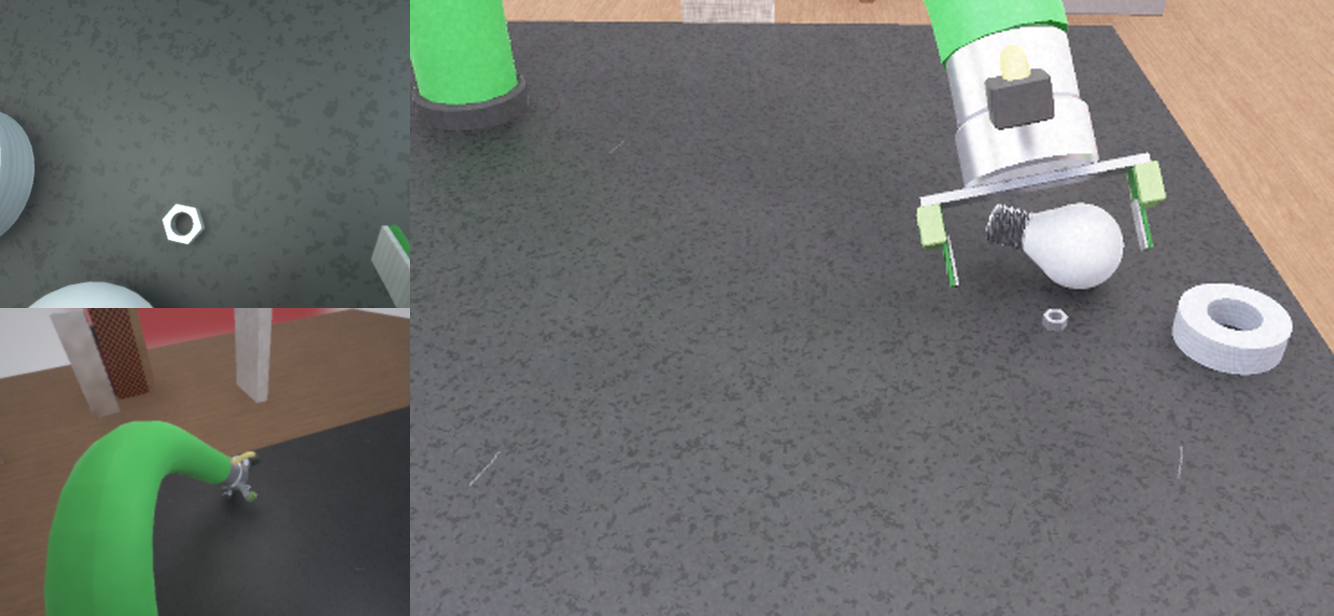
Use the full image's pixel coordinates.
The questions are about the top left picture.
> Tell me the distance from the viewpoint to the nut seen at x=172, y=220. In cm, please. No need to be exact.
About 13 cm.
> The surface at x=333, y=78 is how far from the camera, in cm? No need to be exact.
About 13 cm.
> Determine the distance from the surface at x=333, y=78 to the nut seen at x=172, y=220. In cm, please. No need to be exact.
About 8 cm.
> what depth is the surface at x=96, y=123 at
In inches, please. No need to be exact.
About 6 in.
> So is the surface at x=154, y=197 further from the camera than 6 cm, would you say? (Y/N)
Y.
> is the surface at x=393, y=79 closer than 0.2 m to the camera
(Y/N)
Y.
